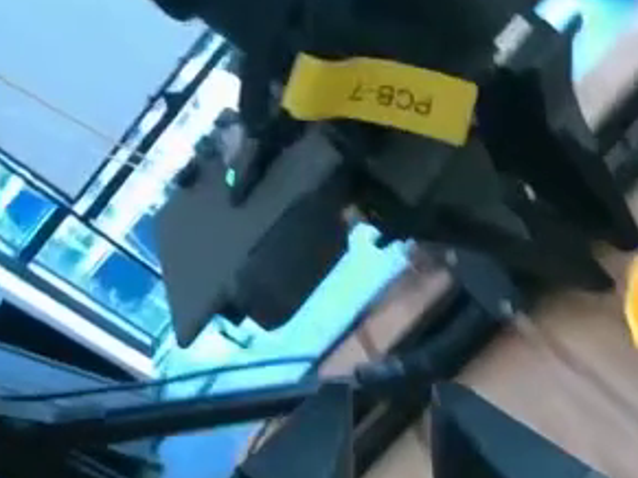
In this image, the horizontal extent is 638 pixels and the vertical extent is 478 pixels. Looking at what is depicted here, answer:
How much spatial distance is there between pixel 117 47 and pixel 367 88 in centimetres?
327.6

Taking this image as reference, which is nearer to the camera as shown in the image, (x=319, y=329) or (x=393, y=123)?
(x=393, y=123)

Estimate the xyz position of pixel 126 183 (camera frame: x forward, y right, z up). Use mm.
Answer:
(3440, -919, 261)

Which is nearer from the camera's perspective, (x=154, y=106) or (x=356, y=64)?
(x=356, y=64)

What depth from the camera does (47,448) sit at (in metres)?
0.500

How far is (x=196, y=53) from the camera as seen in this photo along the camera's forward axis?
3.334m

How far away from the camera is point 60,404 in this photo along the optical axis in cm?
52.0

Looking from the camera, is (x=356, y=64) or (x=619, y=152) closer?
(x=356, y=64)

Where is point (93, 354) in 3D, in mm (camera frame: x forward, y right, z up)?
(3539, -1127, -578)

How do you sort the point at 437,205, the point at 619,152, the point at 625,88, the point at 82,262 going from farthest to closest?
the point at 82,262, the point at 625,88, the point at 619,152, the point at 437,205

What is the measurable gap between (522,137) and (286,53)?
8.4cm

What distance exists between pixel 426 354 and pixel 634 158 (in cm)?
21.8

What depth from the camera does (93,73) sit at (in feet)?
10.718

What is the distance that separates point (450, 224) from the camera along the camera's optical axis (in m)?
0.222

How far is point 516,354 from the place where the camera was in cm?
52.5

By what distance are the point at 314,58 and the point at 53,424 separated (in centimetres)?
38.6

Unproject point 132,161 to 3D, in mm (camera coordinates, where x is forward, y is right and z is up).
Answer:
(3413, -879, 362)

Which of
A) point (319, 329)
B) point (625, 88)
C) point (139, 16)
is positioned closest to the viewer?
point (625, 88)

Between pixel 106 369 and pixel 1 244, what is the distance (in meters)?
0.788

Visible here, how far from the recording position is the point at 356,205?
0.226 metres

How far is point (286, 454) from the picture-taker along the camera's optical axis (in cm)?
7.7

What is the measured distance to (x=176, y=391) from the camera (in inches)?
21.19

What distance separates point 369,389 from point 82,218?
3.129m
